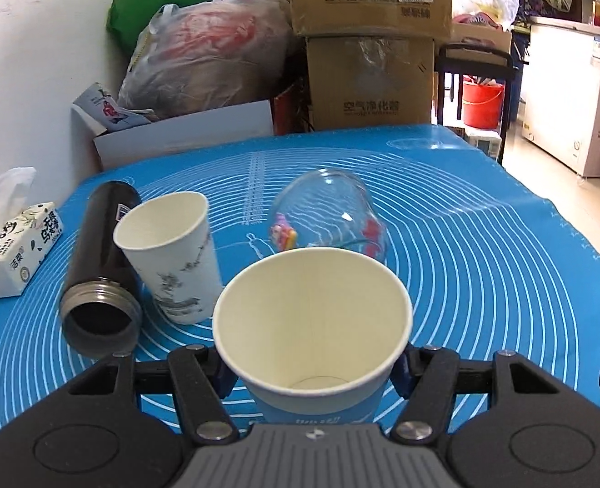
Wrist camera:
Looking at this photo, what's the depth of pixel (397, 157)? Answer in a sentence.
Its depth is about 453 millimetres.
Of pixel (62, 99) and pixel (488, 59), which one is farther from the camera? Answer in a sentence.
That's pixel (488, 59).
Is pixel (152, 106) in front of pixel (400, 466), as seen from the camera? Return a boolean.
False
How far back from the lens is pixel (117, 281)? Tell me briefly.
Roughly 205 millimetres from the viewpoint.
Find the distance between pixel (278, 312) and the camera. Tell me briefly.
Depth: 140 millimetres.
